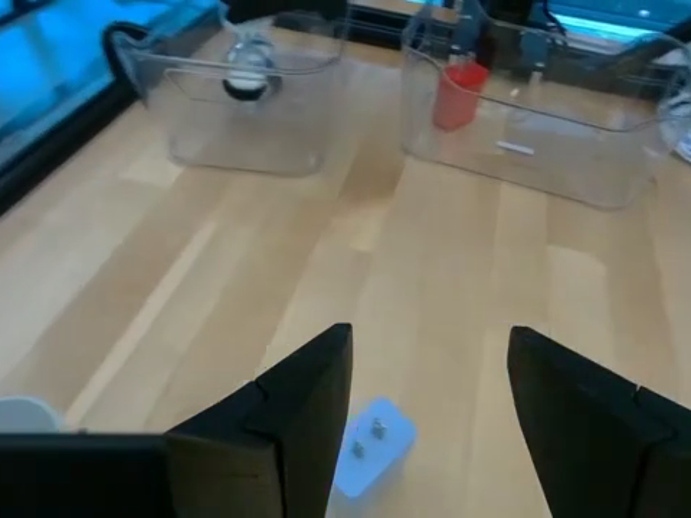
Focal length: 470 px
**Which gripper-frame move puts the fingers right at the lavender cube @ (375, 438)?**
Looks like 1.6 cm to the left, 9.8 cm down and 8.4 cm forward.

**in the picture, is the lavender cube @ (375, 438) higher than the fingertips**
No.

